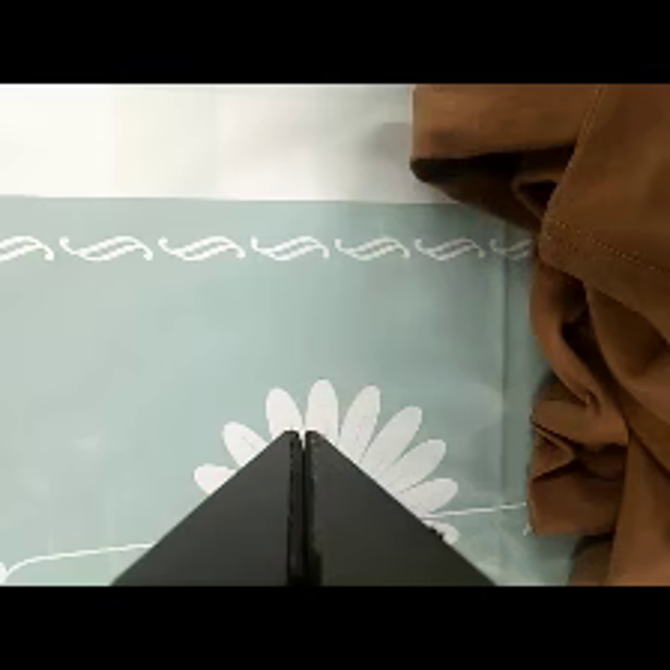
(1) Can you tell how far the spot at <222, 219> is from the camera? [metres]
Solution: 0.279m.
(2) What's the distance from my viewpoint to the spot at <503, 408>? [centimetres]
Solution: 32.0cm.
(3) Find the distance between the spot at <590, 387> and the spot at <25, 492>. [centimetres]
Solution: 22.3cm.
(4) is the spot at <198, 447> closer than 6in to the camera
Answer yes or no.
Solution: No.
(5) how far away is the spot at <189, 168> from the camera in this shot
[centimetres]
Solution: 27.4cm.
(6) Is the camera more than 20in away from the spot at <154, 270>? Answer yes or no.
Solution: No.
